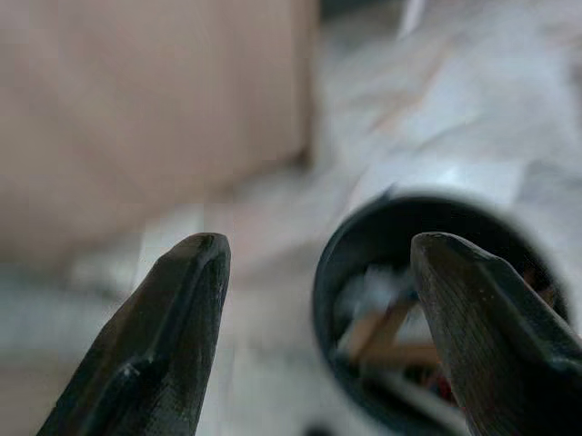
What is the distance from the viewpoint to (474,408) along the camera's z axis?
7.2 centimetres

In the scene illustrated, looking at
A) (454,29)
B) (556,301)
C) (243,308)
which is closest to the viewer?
(556,301)

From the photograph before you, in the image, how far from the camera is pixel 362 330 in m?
0.544

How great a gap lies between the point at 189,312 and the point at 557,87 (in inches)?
40.43

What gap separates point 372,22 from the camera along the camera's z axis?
894mm

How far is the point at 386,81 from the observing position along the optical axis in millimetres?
843

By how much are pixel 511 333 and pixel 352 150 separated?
2.675 ft

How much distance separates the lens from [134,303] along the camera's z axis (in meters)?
0.065

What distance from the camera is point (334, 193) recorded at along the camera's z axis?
0.818 metres

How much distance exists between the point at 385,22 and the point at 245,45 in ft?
1.930

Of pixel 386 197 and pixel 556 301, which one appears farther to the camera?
pixel 386 197

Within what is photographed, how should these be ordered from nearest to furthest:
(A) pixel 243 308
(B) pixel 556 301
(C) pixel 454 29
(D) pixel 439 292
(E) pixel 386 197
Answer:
(D) pixel 439 292 → (B) pixel 556 301 → (E) pixel 386 197 → (A) pixel 243 308 → (C) pixel 454 29

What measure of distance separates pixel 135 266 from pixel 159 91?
45.7cm

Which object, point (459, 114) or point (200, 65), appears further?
point (459, 114)

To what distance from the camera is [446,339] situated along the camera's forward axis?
83 mm

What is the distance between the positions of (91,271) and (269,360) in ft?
1.438

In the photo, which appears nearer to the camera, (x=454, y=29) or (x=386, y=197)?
(x=386, y=197)

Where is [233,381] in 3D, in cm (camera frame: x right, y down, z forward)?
(-11.0, 29.5, 66.2)

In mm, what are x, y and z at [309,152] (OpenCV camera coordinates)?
(33, -140, 790)

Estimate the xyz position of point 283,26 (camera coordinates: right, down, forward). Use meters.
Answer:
(-0.014, -0.235, 0.452)

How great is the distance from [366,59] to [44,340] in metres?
0.938

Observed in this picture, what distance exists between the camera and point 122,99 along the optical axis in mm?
439

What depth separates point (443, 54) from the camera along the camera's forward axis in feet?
2.802
